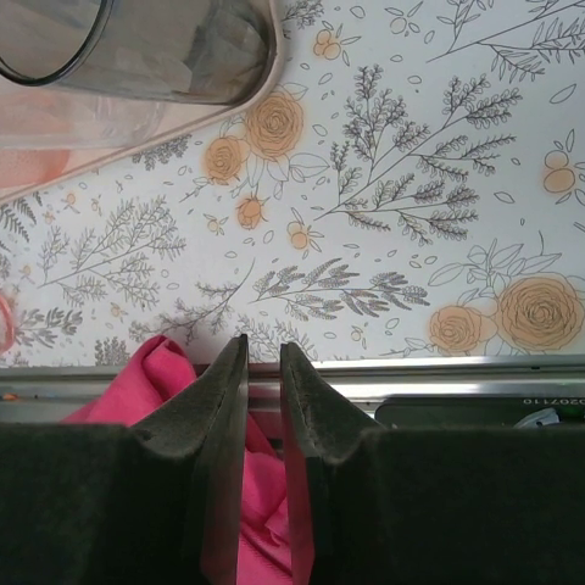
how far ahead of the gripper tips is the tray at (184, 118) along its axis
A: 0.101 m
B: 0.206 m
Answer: B
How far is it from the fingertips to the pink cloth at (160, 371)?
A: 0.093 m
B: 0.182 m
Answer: B
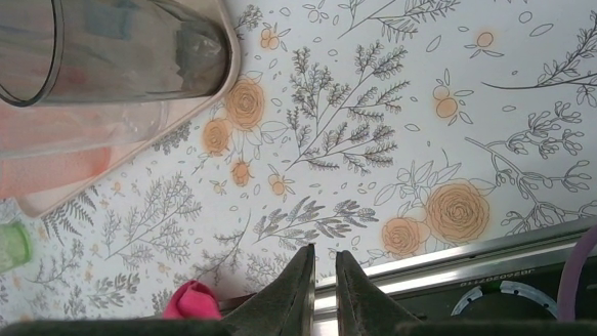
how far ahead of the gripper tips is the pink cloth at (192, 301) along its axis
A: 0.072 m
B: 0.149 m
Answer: A
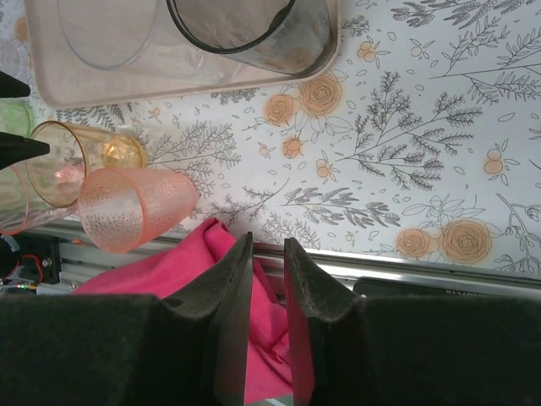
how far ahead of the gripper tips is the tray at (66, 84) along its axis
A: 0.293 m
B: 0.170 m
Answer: A
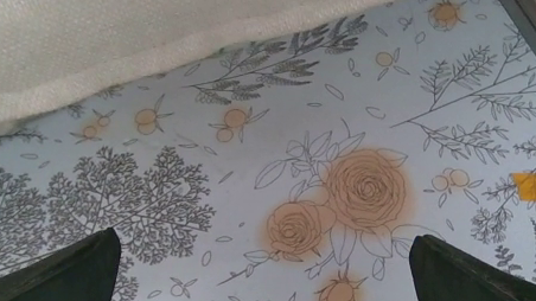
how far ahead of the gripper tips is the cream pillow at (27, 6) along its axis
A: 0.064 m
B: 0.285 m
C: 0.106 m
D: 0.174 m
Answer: A
